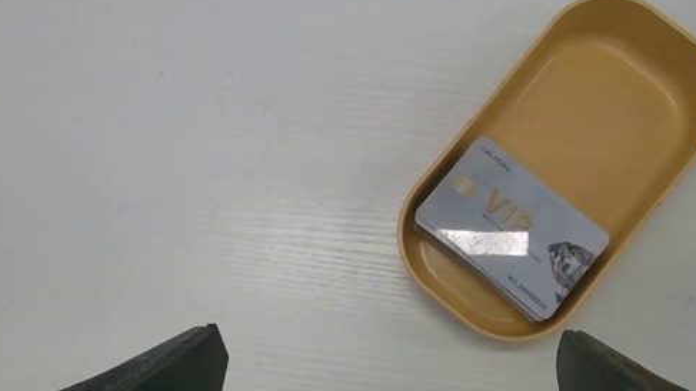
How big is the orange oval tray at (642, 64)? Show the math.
True size ~ 19.2 cm
Opposite edges: (446, 307), (679, 27)
Size in pixels = sqrt((679 - 446)**2 + (307 - 27)**2) = 364 px
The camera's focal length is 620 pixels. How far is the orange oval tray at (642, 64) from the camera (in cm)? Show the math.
Depth = focal length * true size / size in pixels = 620 * 19.2 / 364 = 32.7 cm
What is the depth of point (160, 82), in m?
0.360
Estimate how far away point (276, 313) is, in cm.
34.7
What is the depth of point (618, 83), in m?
0.354
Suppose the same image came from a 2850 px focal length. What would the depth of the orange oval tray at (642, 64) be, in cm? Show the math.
Depth = focal length * true size / size in pixels = 2850 * 19.2 / 364 = 150.3 cm
